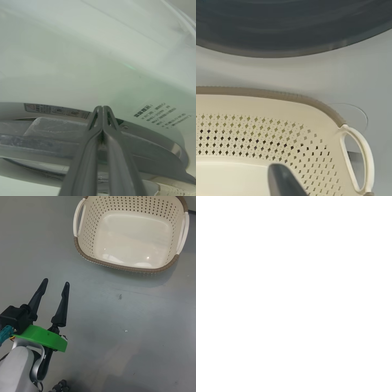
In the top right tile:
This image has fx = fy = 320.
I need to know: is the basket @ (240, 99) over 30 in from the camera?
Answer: no
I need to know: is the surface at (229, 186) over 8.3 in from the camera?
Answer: yes
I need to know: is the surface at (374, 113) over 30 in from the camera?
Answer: no
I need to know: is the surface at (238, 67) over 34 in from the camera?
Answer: no
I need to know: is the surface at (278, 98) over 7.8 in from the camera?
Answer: yes
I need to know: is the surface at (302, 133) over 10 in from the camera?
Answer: yes
